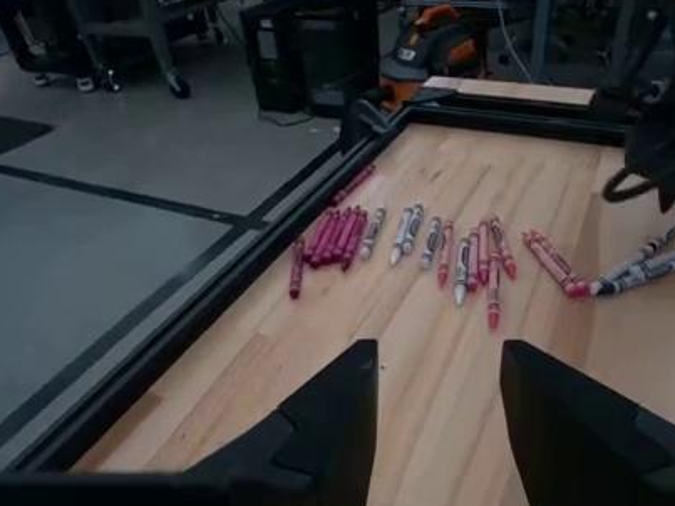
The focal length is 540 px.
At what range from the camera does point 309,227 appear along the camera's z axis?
0.535 metres

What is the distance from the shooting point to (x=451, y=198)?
553mm

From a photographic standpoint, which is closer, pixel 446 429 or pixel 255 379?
pixel 446 429

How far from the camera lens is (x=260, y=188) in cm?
240.7

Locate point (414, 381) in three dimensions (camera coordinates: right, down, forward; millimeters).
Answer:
(53, 87, 363)

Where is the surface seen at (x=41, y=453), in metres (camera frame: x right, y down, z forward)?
(-0.173, 0.118, 0.335)

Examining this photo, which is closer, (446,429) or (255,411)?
(446,429)

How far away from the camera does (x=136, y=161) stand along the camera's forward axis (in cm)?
277.9

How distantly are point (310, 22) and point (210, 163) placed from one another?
33.65 inches

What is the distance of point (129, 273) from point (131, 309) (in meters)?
0.207

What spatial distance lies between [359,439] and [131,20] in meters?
3.943

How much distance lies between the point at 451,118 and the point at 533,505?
65.5 cm

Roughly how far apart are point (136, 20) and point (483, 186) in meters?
3.490

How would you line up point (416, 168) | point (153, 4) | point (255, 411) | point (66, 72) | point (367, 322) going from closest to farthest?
point (255, 411)
point (367, 322)
point (416, 168)
point (153, 4)
point (66, 72)

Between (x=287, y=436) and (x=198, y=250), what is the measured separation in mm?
2057

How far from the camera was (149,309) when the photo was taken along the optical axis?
1817 millimetres

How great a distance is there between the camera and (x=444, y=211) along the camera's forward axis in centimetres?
53.4

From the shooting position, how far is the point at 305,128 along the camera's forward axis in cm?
290.0

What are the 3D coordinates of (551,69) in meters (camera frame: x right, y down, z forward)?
(1.225, -1.048, 3.003)

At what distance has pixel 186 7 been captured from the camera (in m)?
3.538

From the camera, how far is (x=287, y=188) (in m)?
2.382

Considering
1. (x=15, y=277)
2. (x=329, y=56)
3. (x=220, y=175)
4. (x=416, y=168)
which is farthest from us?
(x=329, y=56)

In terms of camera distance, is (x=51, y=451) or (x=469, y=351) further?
(x=469, y=351)
